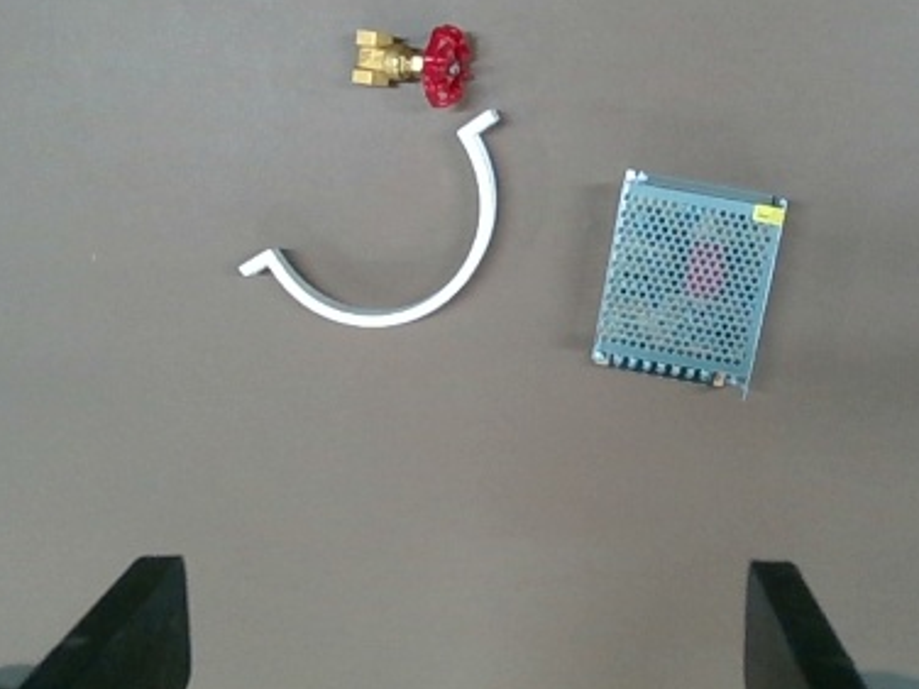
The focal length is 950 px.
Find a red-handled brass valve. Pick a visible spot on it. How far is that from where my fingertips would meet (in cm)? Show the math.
Where the fingertips would meet: at (466, 612), depth ≈ 16.4 cm
Red-handled brass valve: at (384, 62), depth ≈ 60.0 cm
Ahead = object depth - fingertip depth = 60.0 - 16.4 = 43.6 cm
Right of the fingertips ≈ -7.9 cm
Down from the fingertips ≈ -18.4 cm
Straight-line distance = √(ahead² + right² + down²) = √(43.6² + (-7.9)² + (-18.4)²) = 48.0 cm
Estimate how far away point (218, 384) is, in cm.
66.1
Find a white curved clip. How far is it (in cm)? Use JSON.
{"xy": [270, 262], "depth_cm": 62.2}
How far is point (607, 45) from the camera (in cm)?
61.1
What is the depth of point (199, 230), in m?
0.647
